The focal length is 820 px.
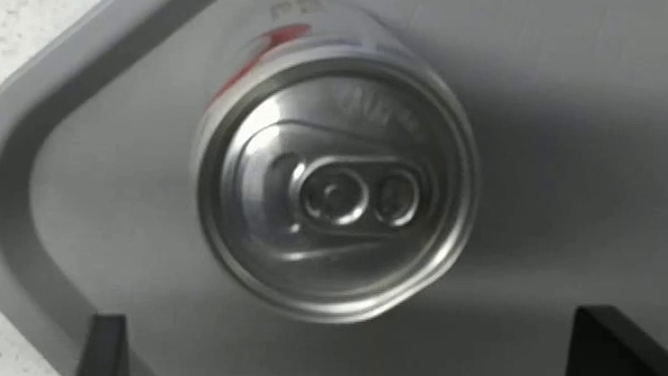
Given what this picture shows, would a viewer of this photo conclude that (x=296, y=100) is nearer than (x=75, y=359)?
Yes

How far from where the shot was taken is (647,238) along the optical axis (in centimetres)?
28.7

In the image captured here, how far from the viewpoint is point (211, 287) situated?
27.6 cm

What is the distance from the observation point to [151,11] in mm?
233

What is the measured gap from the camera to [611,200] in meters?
0.28

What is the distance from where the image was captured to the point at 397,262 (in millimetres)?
163

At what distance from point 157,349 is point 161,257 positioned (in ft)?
0.12

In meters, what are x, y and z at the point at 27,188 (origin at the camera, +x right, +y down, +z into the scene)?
(-0.100, 0.000, 0.257)

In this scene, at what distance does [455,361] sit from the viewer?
0.29m

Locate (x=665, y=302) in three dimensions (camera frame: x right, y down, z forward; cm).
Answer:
(10.9, 3.9, 29.5)

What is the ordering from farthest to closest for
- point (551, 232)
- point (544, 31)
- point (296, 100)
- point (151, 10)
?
point (551, 232), point (544, 31), point (151, 10), point (296, 100)

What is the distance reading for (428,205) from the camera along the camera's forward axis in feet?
0.53

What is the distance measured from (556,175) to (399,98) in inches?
5.27

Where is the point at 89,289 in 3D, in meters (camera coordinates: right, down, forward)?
(-0.084, 0.035, 0.272)

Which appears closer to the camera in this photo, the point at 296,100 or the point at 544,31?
the point at 296,100

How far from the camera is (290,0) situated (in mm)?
247

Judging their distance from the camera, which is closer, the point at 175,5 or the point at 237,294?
the point at 175,5

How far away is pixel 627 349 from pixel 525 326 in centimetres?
14.8

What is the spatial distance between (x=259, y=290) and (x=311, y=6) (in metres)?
0.11

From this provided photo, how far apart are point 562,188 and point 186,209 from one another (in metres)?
0.12

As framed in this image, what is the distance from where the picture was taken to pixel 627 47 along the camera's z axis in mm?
266

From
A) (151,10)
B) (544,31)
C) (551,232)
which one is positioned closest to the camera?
(151,10)

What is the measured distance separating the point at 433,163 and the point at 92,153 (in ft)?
0.45
